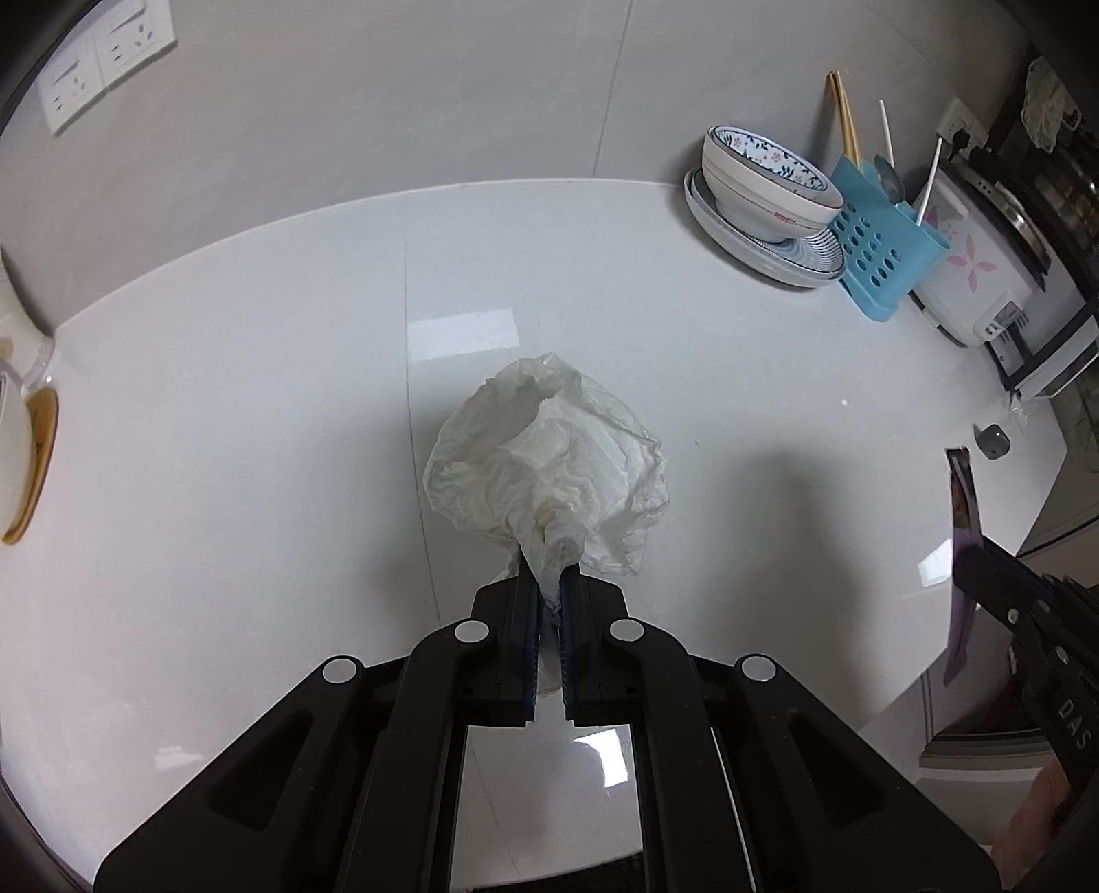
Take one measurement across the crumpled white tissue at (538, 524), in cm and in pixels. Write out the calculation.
Physical size: about 7.1 cm
Edge pixels: (427, 464), (631, 575)
Apparent size = sqrt((631 - 427)^2 + (575 - 464)^2) = 232 px
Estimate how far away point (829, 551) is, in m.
0.237
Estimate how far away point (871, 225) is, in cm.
29.8
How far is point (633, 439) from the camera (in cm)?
12.1
